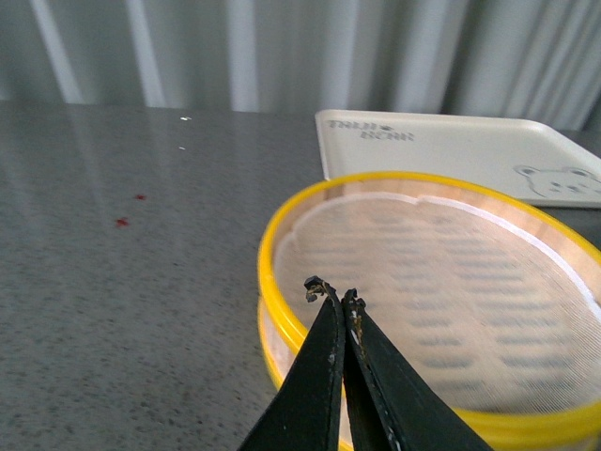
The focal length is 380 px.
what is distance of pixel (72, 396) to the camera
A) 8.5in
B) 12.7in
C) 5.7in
A
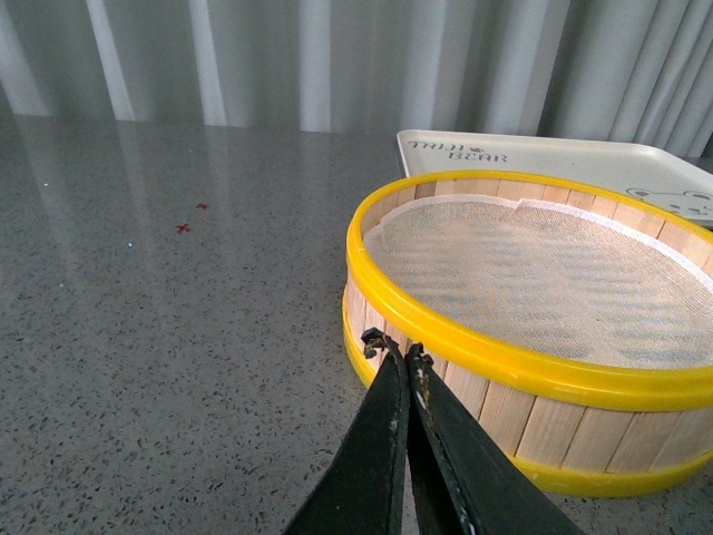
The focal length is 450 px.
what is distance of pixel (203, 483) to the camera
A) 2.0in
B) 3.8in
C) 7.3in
C
